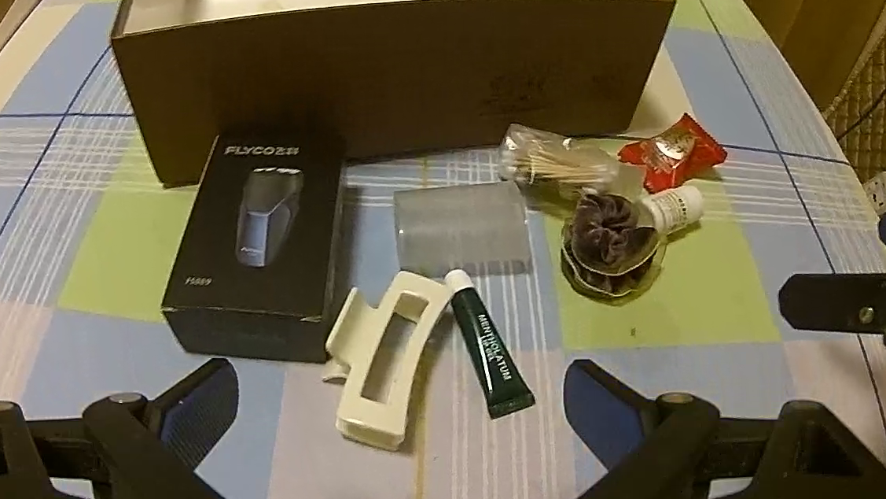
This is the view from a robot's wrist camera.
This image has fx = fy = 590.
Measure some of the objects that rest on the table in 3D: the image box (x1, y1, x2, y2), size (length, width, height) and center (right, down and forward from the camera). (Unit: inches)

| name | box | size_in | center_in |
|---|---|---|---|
| black shaver box | [162, 130, 344, 362] | [5.0, 3.2, 1.8] | [-3.7, -0.2, 12.1] |

